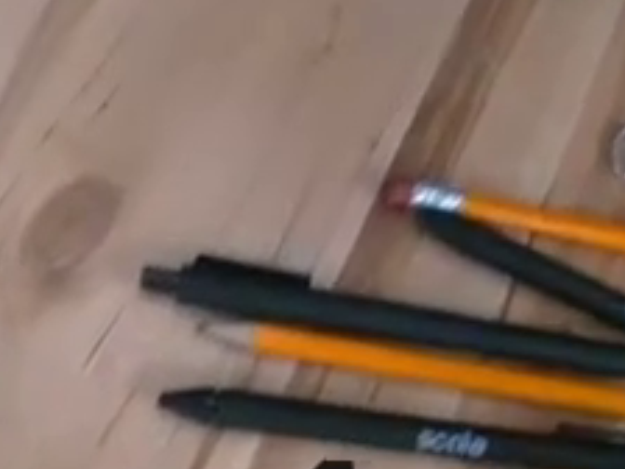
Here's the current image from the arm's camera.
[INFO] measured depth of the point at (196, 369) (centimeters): 22.2
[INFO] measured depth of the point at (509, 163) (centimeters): 26.0
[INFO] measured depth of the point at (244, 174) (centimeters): 24.1
